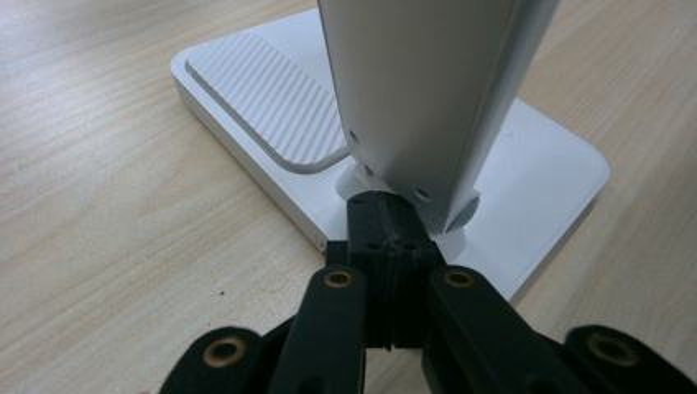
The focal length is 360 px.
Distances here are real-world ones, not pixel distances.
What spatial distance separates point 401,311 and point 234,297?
0.066 m

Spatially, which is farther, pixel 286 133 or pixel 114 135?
pixel 114 135

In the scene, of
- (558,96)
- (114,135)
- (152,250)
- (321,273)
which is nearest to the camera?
(321,273)

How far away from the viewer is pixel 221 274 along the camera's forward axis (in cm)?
12.5

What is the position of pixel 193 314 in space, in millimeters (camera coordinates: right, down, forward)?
(-51, 38, 116)

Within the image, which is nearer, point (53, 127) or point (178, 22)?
point (53, 127)

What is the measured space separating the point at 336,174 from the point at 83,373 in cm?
9.9

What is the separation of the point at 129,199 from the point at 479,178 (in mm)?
139

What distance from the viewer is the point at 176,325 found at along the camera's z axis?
0.114m

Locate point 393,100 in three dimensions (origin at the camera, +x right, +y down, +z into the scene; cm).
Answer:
(0.9, -1.8, 6.7)

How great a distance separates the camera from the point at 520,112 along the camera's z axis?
0.166m

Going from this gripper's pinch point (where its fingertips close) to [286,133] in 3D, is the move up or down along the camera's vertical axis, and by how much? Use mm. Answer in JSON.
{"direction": "up", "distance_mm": 32}

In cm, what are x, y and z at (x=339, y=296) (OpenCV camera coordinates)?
(-0.2, 1.8, 6.5)

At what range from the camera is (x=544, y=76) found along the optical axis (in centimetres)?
20.8

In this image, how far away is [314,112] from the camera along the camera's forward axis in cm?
14.8

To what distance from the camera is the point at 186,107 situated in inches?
6.71

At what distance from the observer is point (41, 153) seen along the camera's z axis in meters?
0.149

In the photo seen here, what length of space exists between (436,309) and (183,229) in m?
0.104

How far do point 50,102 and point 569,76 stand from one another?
10.89 inches

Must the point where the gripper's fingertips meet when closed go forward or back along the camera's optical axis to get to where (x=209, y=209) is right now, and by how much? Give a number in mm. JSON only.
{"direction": "forward", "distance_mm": 26}

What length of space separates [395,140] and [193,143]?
0.114 meters

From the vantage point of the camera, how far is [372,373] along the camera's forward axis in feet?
0.361

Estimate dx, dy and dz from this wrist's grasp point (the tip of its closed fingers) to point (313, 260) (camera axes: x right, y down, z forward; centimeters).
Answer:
(-2.2, 1.5, 1.7)

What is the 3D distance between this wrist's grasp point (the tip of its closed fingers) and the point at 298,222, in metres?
0.033

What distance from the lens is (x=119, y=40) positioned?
197mm

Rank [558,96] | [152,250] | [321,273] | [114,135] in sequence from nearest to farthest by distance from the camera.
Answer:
[321,273], [152,250], [114,135], [558,96]

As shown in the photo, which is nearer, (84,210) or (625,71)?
(84,210)
